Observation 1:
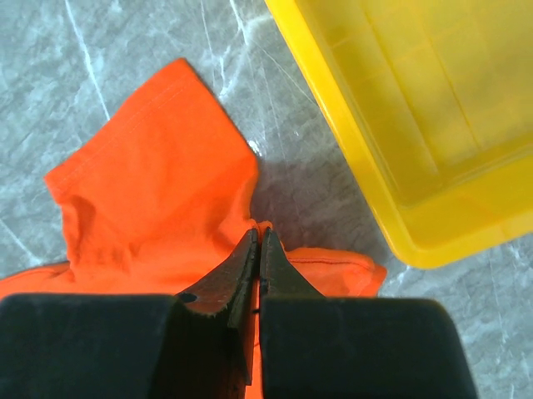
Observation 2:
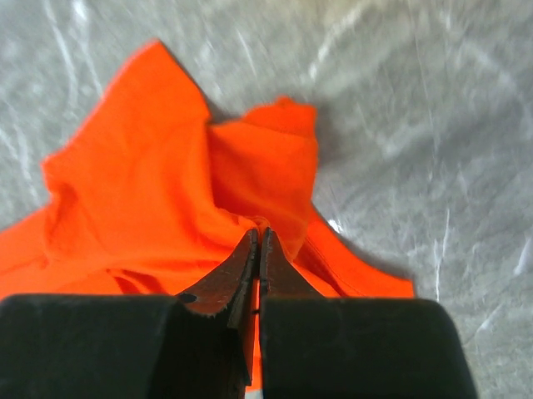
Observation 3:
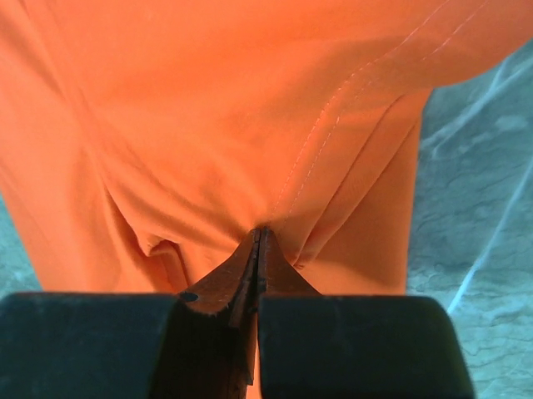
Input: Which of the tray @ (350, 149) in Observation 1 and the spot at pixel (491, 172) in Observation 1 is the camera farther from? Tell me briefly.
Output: My answer is the spot at pixel (491, 172) in Observation 1.
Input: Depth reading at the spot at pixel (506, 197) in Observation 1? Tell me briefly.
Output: Roughly 17.1 cm.
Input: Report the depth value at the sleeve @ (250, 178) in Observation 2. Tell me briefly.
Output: Depth: 21.5 cm.
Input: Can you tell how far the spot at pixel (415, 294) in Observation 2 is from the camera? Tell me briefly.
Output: It's 22.0 cm away.
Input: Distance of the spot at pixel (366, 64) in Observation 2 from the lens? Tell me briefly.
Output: That's 19.0 cm.
